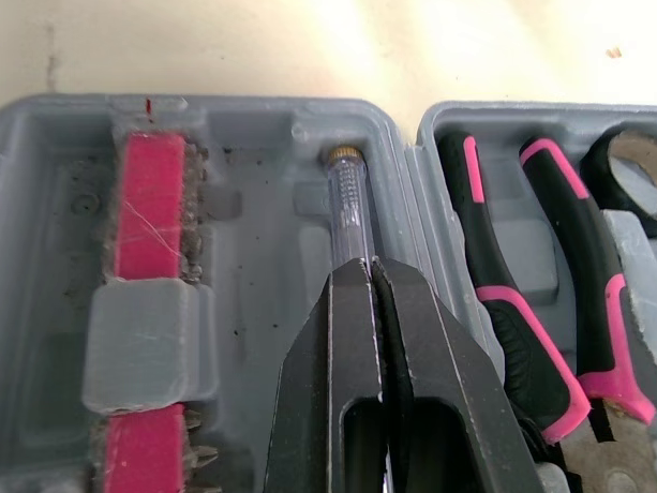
What is the depth value of the tape roll at (612, 191)? -> 0.146m
What is the depth value of the surface at (177, 365)? -> 0.096m
What is the depth value of the surface at (99, 127)? -> 0.123m
What is the depth value of the surface at (554, 296)? -> 0.130m
What is the depth value of the surface at (23, 220)? -> 0.108m
What is the depth value of the surface at (602, 121)? -> 0.154m
Report the depth value at the surface at (305, 376). -> 0.061m
Please tell me the depth of the surface at (393, 476) as seen from the camera. -> 0.062m
